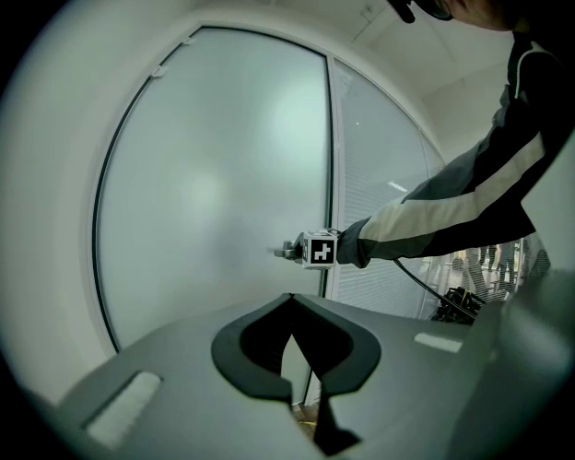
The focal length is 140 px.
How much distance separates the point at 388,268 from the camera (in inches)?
25.51

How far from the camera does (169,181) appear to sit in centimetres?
34.0

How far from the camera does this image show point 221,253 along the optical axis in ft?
1.312

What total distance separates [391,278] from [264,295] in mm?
707

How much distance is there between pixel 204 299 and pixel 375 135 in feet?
3.607

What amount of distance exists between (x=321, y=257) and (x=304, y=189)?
0.925 ft

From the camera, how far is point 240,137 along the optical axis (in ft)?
1.346

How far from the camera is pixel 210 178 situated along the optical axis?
0.385 m

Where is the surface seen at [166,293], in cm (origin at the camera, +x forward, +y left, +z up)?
(33.5, 38.2, -20.0)

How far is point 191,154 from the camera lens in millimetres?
360

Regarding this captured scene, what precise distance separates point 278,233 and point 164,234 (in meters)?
0.361

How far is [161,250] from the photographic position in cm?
33.6

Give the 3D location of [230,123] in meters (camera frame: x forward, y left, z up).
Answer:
(0.397, 0.199, 0.370)

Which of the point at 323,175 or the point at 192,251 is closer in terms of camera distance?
the point at 192,251

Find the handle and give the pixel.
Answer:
[282, 253]

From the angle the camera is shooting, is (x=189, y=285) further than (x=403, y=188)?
No

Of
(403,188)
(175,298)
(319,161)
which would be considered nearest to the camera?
(175,298)

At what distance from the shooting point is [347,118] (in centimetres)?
53.9
